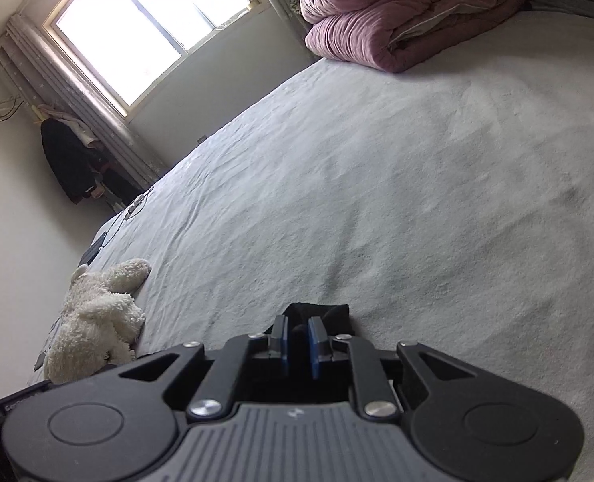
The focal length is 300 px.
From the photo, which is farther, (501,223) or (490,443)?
(501,223)

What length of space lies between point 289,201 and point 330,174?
0.194 feet

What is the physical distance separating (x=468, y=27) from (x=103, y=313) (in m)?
0.77

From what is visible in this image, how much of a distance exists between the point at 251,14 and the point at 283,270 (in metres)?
2.11

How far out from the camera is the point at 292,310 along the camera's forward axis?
0.21 meters

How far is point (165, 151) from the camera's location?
2166mm

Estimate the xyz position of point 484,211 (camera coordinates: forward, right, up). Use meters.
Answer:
(0.182, 0.133, 0.022)

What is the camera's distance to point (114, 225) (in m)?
1.26

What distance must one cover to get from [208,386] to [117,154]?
97.25 inches

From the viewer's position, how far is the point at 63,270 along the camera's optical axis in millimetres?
1595

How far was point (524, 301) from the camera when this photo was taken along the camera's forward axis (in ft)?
0.42

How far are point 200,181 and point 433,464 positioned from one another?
2.425ft

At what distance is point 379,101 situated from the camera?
40.9cm

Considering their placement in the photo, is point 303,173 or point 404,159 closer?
point 404,159

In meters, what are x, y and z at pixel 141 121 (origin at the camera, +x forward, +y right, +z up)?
(1.992, -1.224, 0.954)

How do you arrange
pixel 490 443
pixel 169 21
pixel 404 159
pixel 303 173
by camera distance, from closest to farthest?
1. pixel 490 443
2. pixel 404 159
3. pixel 303 173
4. pixel 169 21

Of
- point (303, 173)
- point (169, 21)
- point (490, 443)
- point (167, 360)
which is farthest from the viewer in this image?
point (169, 21)

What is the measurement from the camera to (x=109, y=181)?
2.06 m

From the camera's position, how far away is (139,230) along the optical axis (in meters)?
0.80

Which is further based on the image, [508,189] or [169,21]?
[169,21]

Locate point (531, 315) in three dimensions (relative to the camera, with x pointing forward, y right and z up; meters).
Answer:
(0.120, 0.127, -0.039)

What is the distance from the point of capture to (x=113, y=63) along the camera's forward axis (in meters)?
1.76

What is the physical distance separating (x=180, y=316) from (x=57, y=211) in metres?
2.19
